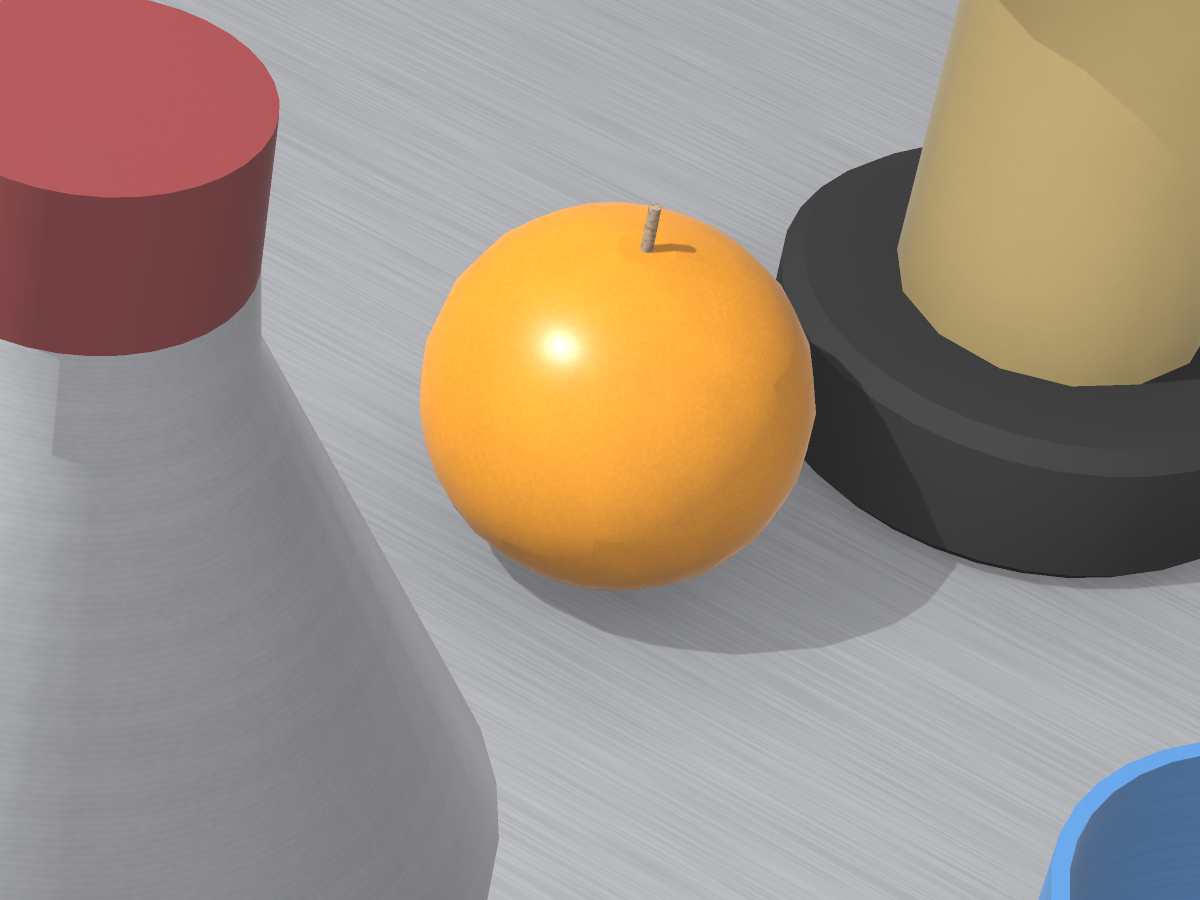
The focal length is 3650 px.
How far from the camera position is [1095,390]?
29.97 inches

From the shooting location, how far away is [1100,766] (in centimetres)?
72.3

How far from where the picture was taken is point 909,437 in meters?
0.752

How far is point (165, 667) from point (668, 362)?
0.390 m

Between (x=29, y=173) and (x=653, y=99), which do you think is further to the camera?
(x=653, y=99)

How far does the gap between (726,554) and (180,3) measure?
9.69 inches

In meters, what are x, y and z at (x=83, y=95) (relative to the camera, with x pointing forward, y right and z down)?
(0.298, -0.042, -0.029)

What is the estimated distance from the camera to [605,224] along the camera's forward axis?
2.350ft

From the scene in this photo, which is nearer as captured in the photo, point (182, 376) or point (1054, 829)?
point (182, 376)

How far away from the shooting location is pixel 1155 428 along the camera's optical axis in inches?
29.69

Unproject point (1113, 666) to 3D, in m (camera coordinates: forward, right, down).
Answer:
(0.748, 0.105, 0.044)

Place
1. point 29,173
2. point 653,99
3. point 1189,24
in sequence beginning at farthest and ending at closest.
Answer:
point 653,99 > point 1189,24 > point 29,173

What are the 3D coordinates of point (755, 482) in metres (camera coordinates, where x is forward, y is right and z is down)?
(0.708, 0.030, 0.006)

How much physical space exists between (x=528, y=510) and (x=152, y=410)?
0.403 metres

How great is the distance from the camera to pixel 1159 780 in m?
0.608

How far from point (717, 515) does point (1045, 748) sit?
82 millimetres

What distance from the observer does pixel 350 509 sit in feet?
1.091

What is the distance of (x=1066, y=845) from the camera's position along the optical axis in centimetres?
58.7

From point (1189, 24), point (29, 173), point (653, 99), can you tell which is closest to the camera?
point (29, 173)

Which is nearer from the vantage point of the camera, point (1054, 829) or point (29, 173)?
point (29, 173)

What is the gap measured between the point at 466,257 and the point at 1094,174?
0.160 m

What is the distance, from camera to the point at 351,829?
325 millimetres

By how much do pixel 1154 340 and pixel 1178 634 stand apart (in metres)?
0.061
